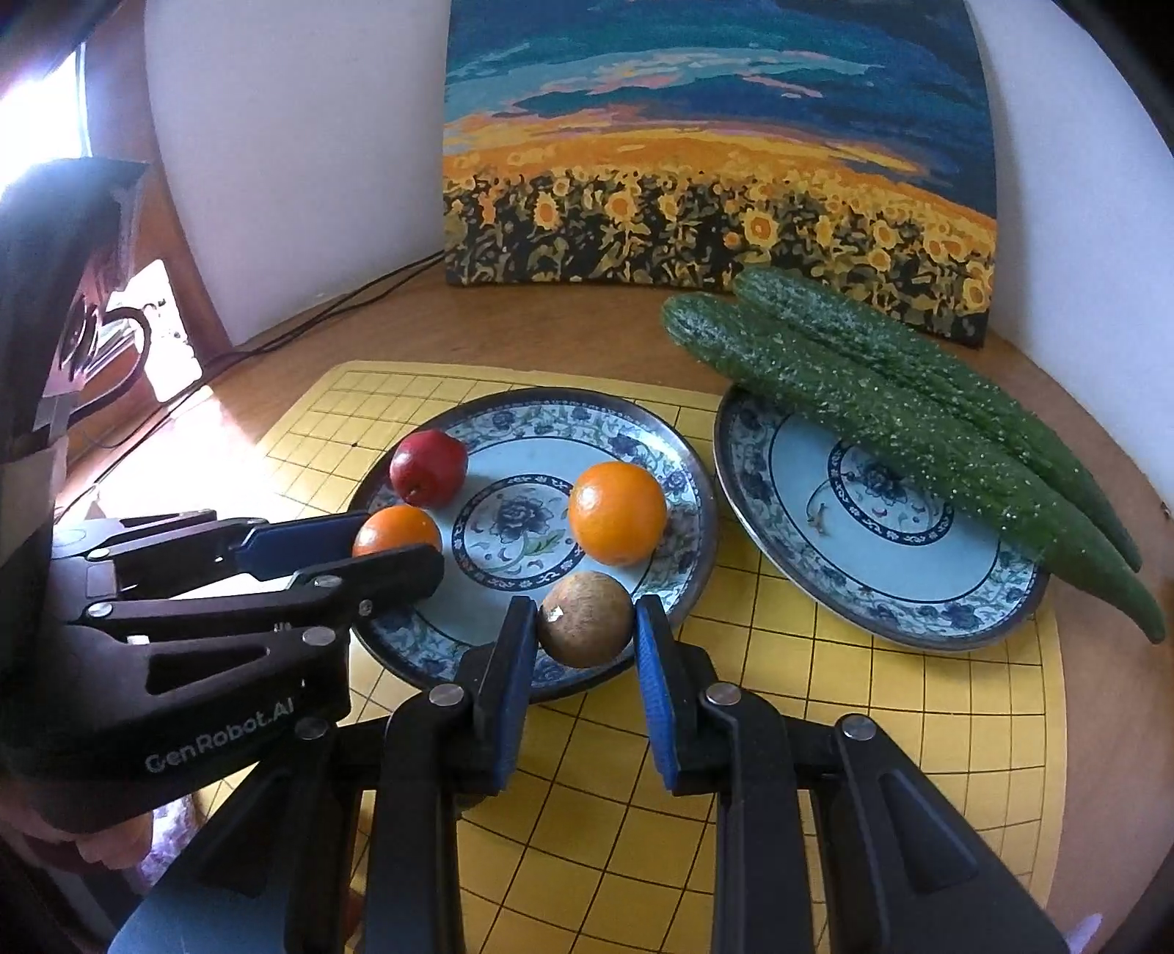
- From this photo, how wide is the orange at <617, 514> (inches)? Reply in plain English.
- Looks like 1.3 in.
- distance the sunflower painting at <682, 144> and the orange at <617, 514>
Answer in inches. Reply in plain English.
- Best guess: 12.2 in.
- What distance is the fruit plate at <532, 439> from the camera at (inches)? Reply in plain English.
- I'd say 8.2 in.
